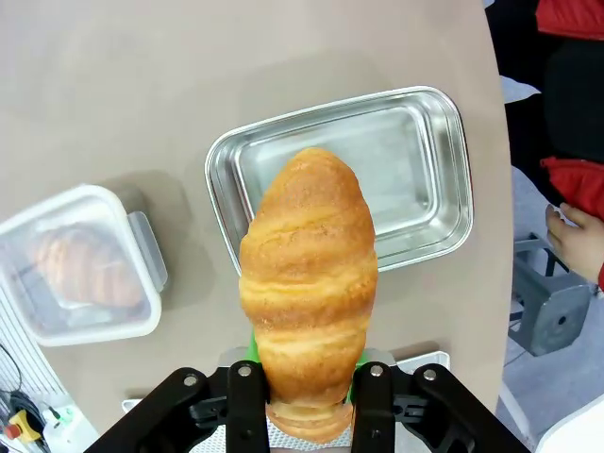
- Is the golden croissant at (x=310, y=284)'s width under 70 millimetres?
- Yes.
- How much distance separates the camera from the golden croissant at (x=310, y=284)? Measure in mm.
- 102 millimetres.
